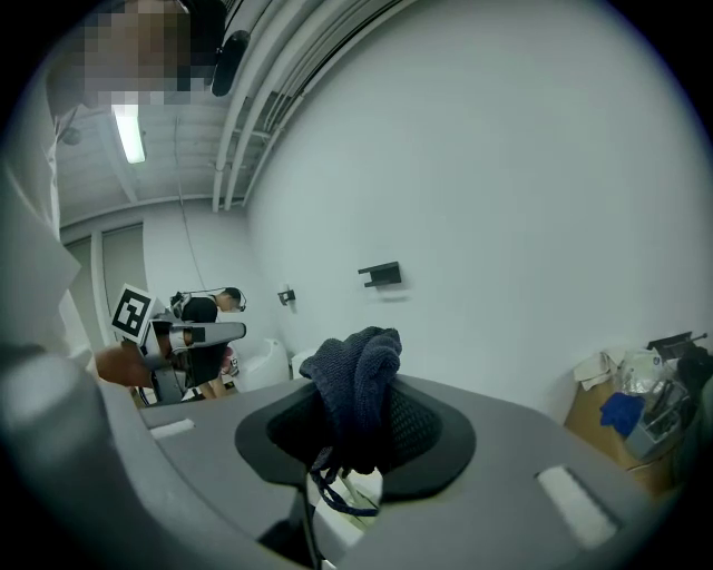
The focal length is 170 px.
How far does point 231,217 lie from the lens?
2.08 metres

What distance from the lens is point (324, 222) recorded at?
100.1 cm

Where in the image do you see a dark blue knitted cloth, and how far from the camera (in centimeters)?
(354, 373), 8.8 centimeters

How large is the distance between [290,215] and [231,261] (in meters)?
1.50

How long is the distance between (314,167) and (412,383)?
4.130 ft

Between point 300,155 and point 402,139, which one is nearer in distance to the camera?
point 402,139

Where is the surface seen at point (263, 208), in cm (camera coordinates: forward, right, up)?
(166.3, -106.1, 93.5)

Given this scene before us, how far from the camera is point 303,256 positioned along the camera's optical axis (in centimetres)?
126.7

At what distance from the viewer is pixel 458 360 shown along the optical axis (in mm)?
626

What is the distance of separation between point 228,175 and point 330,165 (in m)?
1.57

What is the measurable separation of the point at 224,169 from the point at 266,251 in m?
1.08

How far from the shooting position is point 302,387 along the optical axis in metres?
0.08

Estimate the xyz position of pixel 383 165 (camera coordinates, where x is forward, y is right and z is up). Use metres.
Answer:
(0.638, 0.121, 0.555)

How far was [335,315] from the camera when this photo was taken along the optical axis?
116.0cm

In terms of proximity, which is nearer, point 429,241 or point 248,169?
point 429,241

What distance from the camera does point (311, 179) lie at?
993 mm

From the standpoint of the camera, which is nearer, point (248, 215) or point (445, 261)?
point (445, 261)

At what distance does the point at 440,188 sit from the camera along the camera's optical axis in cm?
51.7
